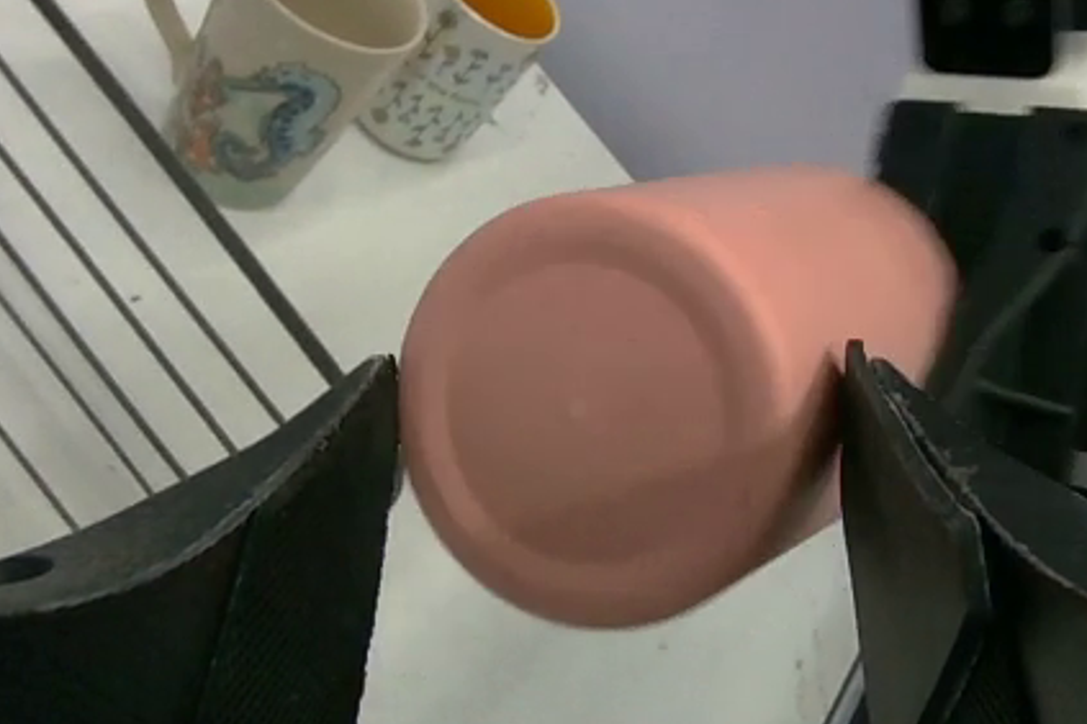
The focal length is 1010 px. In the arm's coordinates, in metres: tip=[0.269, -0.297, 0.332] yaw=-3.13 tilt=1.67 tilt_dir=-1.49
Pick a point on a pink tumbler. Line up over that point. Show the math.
Pink tumbler: at (620, 368)
Going straight down, the gripper lands at: (628, 432)
Gap right in the picture ≈ -0.012 m
Gap up in the picture ≈ -0.006 m (measured parallel to the ground, though from here the point appears above the landing spot)
Picture right, in the arm's axes = (cos(yaw), sin(yaw)) = (cos(-3.13), sin(-3.13)) = (-1.000, -0.012)
Picture up, in the arm's axes = (-sin(yaw), cos(yaw)) = (0.012, -1.000)
Move = gap right × picture right + gap up × picture up = -0.012 × (-1.000, -0.012) + (-0.006) × (0.012, -1.000) = (0.012, 0.006) m
New position = tip + move = (0.269, -0.297) + (0.012, 0.006) = (0.281, -0.291) m
Distance to move = √(0.012² + 0.006²) = 0.013 m
Lined up already (within 0.02 m)? 0.013 < 0.02, so yes
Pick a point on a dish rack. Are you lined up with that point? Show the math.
Dish rack: at (70, 337)
Going straight down, the gripper lands at: (628, 432)
Gap right in the picture ≈ -0.087 m
Gap up in the picture ≈ 0.211 m
Picture right, in the arm's axes = (cos(yaw), sin(yaw)) = (cos(-3.13), sin(-3.13)) = (-1.000, -0.012)
Picture up, in the arm's axes = (-sin(yaw), cos(yaw)) = (0.012, -1.000)
Move = gap right × picture right + gap up × picture up = -0.087 × (-1.000, -0.012) + 0.211 × (0.012, -1.000) = (0.090, -0.210) m
New position = tip + move = (0.269, -0.297) + (0.090, -0.210) = (0.359, -0.507) m
Distance to move = √(0.090² + (-0.210)²) = 0.228 m
Lined up (within 0.02 m)? 0.228 ≥ 0.02, so no
